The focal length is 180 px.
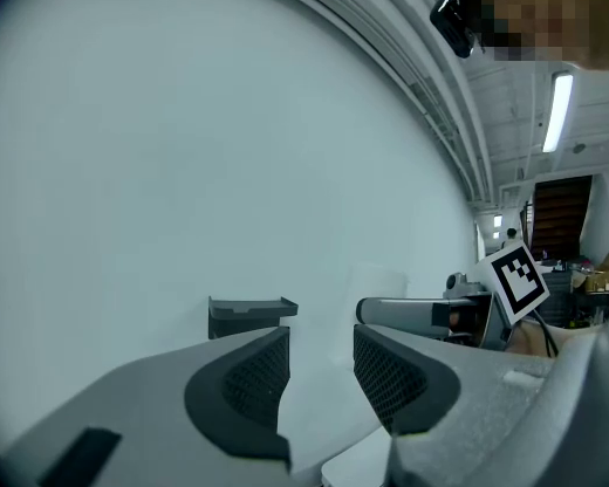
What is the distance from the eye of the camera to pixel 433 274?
1138 mm

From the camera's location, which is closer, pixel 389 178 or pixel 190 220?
pixel 190 220

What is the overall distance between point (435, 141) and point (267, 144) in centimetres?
217.6

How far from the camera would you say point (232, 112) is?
1.320 feet

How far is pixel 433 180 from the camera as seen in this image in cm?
132.1

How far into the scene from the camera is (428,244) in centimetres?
109.0

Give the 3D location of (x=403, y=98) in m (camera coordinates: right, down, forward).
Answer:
(0.851, -1.303, 1.145)

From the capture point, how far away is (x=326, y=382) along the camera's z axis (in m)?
0.520

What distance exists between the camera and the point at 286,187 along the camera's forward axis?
49.1 centimetres

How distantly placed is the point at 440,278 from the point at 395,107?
1.457 meters

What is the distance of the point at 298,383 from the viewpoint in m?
0.464

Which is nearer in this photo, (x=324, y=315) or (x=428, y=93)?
(x=324, y=315)

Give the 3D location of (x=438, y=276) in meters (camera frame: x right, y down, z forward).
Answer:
(1.100, 0.292, 1.212)

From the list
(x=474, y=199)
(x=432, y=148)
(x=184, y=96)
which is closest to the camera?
(x=184, y=96)

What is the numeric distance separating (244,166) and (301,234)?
240mm

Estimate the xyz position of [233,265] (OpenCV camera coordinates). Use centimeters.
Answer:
(-16.5, 5.1, 40.3)

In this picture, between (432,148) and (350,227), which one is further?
(432,148)

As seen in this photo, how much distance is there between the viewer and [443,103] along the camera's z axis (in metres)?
1.087

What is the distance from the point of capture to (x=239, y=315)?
30.8 centimetres

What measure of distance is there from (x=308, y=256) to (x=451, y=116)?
2.098 meters

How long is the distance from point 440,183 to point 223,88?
78.38 inches

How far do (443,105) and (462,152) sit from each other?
0.932 m

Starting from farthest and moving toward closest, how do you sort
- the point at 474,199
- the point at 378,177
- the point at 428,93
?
the point at 474,199 → the point at 428,93 → the point at 378,177
